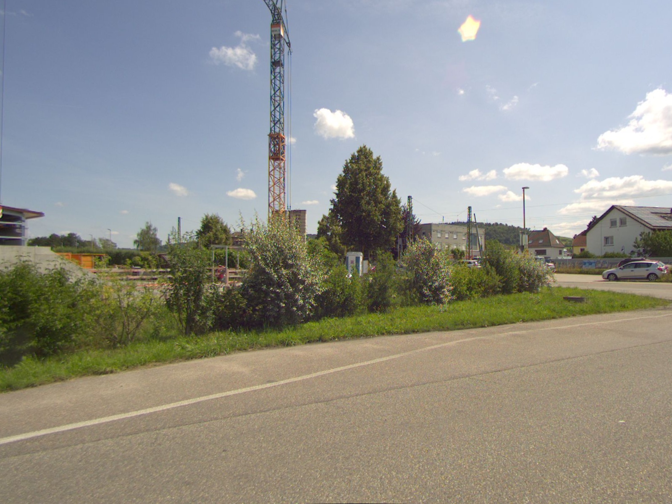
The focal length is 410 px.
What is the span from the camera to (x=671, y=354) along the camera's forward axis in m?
6.72

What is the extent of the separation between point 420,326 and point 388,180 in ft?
89.4

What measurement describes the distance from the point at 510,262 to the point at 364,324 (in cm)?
1206

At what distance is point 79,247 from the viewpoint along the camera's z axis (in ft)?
153

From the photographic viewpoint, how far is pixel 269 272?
1000 centimetres

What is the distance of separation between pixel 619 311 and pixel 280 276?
11.0 m

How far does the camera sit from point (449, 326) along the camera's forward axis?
1088 centimetres

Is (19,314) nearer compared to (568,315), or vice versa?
(19,314)

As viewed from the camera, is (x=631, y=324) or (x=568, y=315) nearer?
(x=631, y=324)

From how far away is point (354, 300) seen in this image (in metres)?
12.9

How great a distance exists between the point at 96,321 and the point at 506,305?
1101cm

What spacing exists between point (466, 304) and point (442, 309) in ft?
5.18

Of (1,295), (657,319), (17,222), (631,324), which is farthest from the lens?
(17,222)

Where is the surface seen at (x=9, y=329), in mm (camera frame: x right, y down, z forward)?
(-5312, 1227, 7068)

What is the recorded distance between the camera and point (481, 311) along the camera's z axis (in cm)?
1210

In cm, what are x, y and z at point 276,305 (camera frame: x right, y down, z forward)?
(-143, 126, 1024)

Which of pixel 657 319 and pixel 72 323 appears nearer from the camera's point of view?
pixel 72 323

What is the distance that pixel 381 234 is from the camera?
3645 centimetres

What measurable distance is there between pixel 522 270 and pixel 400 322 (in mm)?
14152

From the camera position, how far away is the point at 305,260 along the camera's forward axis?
411 inches

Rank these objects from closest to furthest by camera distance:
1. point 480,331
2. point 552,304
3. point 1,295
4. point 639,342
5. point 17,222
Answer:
point 1,295 → point 639,342 → point 480,331 → point 552,304 → point 17,222

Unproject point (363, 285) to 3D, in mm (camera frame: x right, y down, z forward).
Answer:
(862, 1003, 12966)

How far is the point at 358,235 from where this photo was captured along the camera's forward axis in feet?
119
